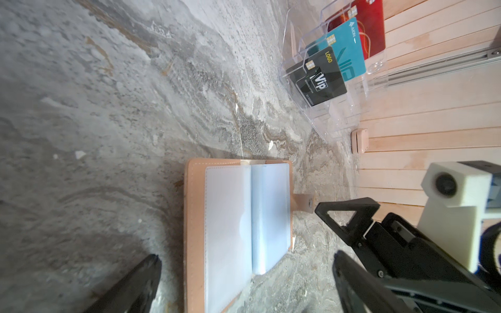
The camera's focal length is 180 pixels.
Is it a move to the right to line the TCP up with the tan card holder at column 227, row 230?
no
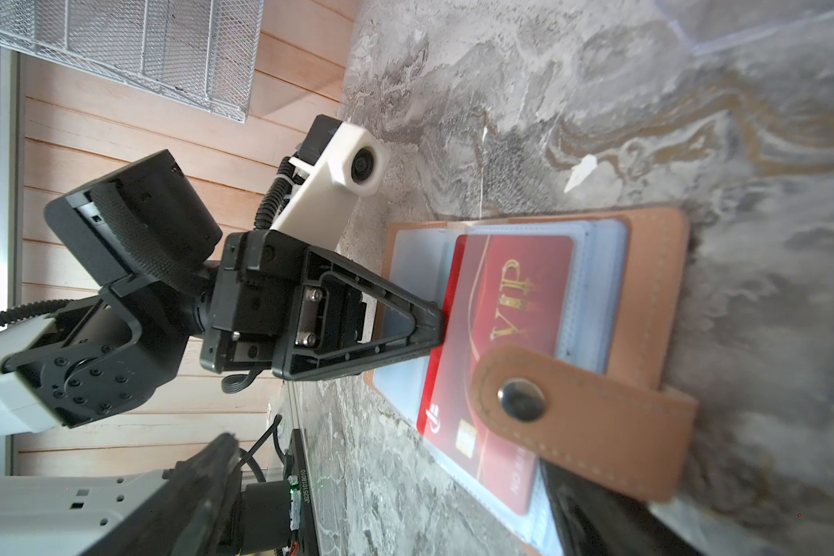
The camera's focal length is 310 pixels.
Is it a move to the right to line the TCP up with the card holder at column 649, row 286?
yes
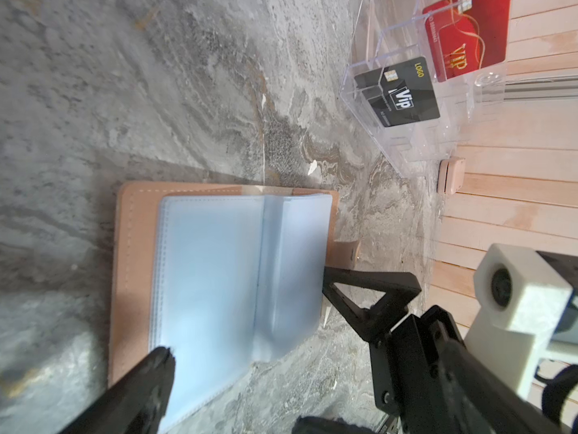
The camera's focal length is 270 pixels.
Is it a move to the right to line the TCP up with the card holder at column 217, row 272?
no
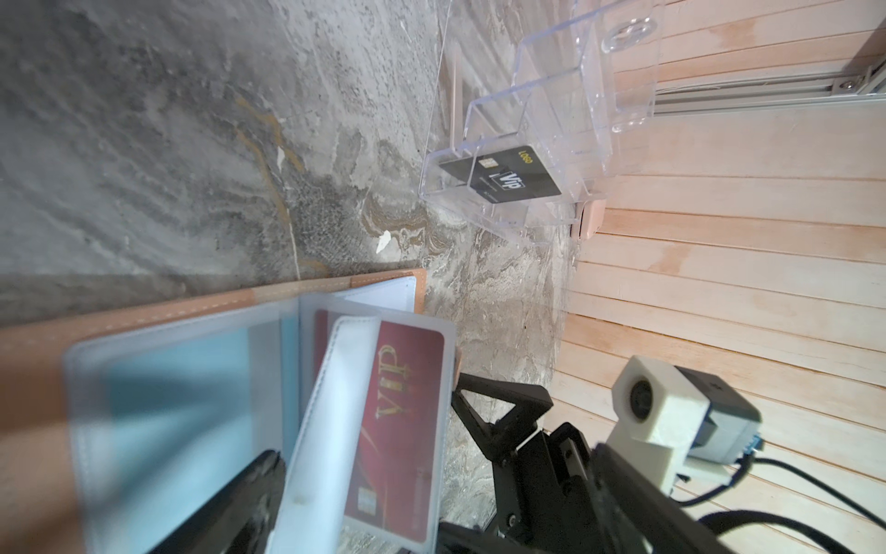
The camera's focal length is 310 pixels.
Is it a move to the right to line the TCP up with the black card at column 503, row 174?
yes
